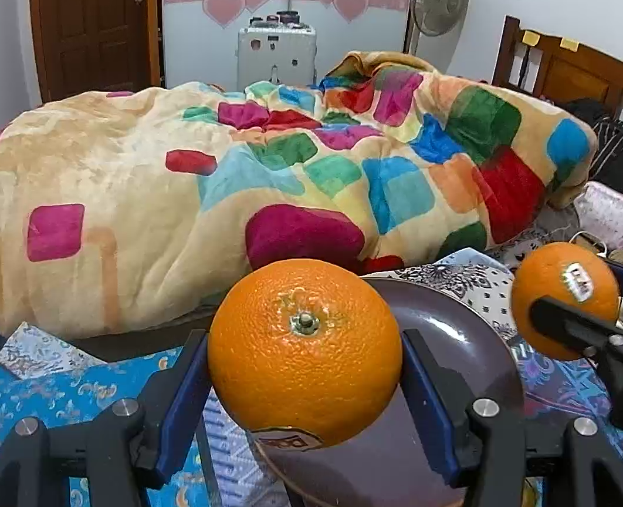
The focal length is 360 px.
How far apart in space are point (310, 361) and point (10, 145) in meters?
0.652

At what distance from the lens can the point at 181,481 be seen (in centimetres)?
17.7

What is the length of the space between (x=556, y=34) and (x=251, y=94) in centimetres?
126.3

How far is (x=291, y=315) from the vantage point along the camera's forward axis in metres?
0.095

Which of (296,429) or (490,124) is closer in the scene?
(296,429)

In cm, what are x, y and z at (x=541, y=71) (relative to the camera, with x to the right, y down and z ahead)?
(96.5, -75.0, 113.6)

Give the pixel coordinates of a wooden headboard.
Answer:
[615,101]

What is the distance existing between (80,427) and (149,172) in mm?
464

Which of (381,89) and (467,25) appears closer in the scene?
(381,89)

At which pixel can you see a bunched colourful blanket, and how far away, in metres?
[247,193], 0.419 metres

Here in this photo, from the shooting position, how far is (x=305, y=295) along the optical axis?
0.327ft

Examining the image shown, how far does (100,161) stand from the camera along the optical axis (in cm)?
49.6

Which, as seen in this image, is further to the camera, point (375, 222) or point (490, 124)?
point (490, 124)

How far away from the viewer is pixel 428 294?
0.285m

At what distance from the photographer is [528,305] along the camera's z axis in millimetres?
150

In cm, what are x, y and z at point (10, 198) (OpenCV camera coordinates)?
(-45.1, -7.8, 39.6)

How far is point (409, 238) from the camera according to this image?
0.504 meters

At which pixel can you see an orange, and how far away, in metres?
(305, 351), 0.089 metres

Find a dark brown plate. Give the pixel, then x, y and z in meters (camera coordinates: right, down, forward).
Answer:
(457, 354), at (0.110, 0.076, 0.249)

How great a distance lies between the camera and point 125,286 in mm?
376

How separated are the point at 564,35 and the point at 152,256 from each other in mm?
1597
